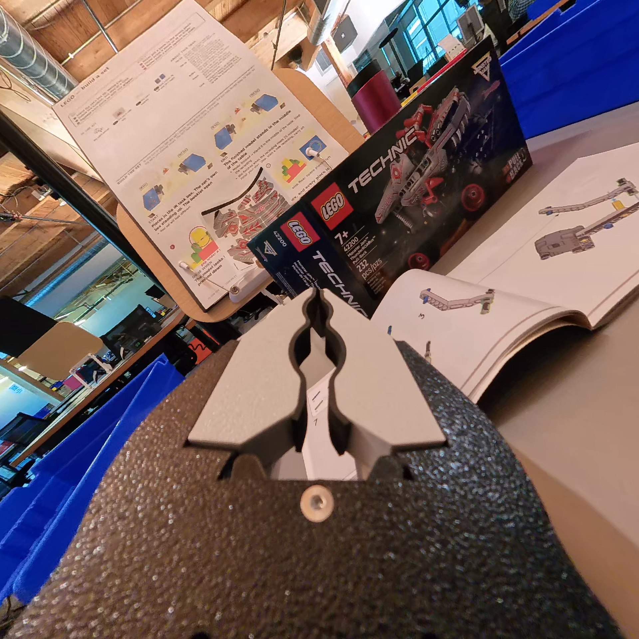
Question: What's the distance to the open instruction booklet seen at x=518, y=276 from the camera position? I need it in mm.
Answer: 198

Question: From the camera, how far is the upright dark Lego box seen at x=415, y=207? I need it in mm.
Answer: 268

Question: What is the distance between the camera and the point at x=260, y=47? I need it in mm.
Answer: 4945

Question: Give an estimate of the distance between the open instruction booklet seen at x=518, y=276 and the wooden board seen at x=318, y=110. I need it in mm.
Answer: 347

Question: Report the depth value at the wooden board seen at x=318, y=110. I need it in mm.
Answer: 374

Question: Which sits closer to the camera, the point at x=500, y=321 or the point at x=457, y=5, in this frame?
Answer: point at x=500, y=321

